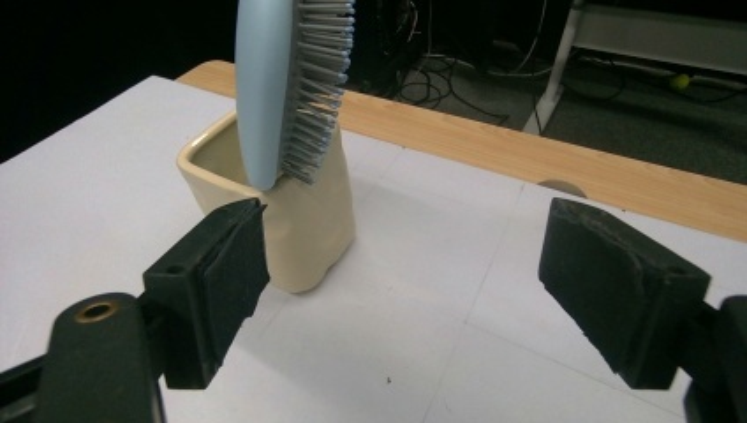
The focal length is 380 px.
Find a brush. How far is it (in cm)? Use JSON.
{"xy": [295, 32], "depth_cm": 13.1}
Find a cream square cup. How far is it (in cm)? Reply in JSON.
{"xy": [309, 222], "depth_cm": 23.4}
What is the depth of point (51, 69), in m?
0.959
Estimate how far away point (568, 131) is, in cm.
142.8
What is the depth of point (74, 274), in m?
0.310
